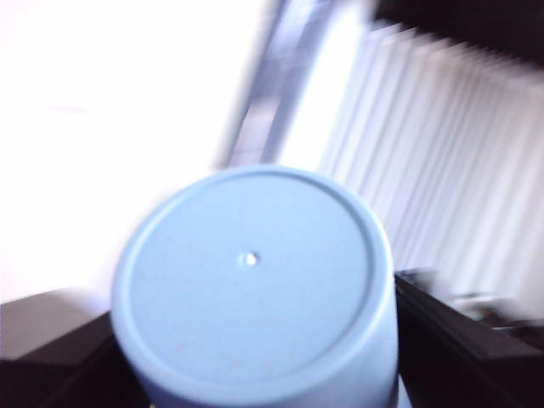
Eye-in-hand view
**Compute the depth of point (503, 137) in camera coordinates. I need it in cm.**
about 215.1 centimeters

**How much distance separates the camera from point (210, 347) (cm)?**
about 7.3 centimeters

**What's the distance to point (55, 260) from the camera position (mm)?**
about 933 millimeters

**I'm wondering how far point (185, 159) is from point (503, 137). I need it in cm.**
about 182.2 centimeters

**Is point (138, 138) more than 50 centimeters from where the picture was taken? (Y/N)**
Y

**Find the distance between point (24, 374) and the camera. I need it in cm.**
about 6.1 centimeters

